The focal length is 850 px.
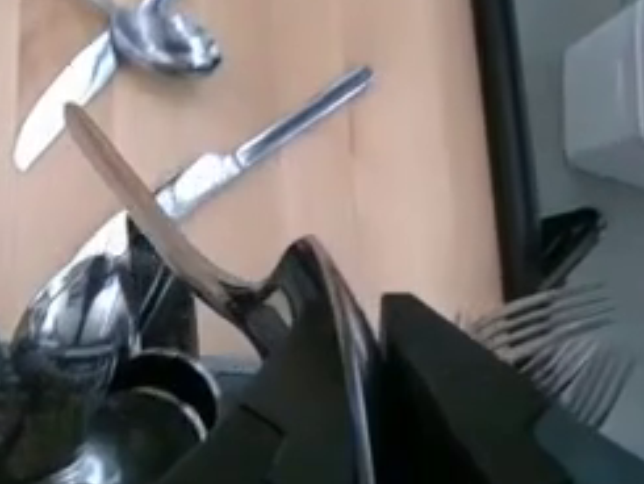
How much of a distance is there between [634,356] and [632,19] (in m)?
0.66

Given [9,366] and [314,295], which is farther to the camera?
[9,366]

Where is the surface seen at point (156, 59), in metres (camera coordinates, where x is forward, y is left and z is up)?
(0.424, 0.084, 0.093)

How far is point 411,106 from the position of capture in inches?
20.60

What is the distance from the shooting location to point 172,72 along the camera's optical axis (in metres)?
0.43

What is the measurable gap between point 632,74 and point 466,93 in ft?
3.87

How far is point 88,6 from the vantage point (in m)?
0.43

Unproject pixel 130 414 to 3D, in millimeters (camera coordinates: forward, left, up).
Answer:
(273, 61, -55)

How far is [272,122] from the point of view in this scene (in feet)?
1.56

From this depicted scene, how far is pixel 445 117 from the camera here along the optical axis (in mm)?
534

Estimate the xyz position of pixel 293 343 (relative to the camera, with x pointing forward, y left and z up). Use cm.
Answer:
(8.9, 0.3, -1.0)

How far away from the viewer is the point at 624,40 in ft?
5.37

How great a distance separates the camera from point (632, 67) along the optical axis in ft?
5.26

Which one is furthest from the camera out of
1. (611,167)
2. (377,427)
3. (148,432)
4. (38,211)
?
(611,167)

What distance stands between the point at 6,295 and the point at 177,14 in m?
0.17

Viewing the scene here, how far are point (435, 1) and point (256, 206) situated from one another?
0.635ft

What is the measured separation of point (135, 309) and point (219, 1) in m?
0.25

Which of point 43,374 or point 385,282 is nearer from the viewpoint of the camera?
point 43,374

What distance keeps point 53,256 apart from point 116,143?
0.219 feet

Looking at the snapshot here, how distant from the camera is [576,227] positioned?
0.53m

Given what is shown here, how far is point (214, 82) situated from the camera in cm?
46.3

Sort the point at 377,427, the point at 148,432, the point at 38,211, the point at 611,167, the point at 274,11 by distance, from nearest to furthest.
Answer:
the point at 377,427 → the point at 148,432 → the point at 38,211 → the point at 274,11 → the point at 611,167

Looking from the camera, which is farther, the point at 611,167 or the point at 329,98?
the point at 611,167
